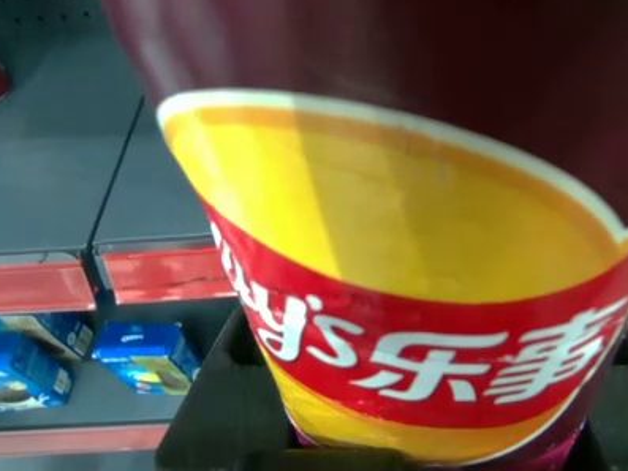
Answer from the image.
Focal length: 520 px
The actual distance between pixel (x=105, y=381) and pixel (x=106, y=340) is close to 5.9 inches.
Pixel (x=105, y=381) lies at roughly 31.3 inches from the camera.
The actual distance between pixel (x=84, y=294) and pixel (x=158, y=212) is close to 3.4 inches.
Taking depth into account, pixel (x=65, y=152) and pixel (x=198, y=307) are 13.1 inches apart.
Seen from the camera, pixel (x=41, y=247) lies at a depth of 16.3 inches.
